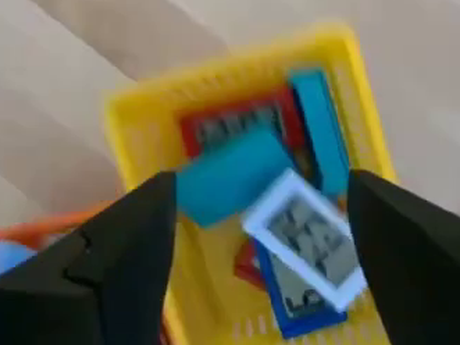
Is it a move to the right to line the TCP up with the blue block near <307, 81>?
yes
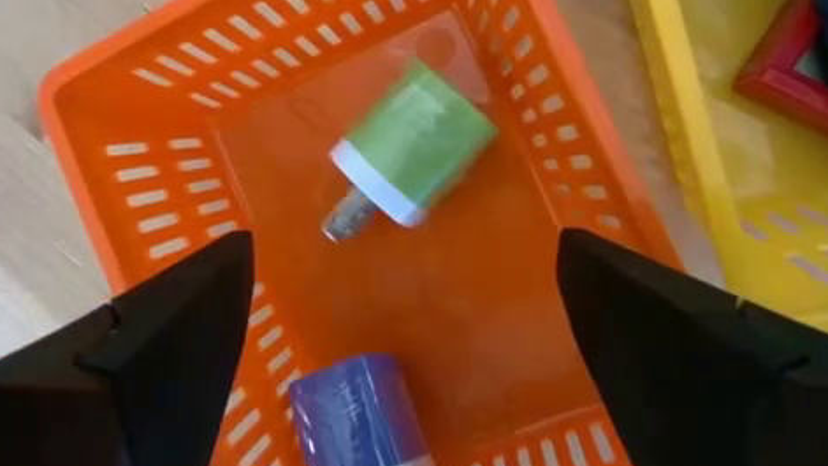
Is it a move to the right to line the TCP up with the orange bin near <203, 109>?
no
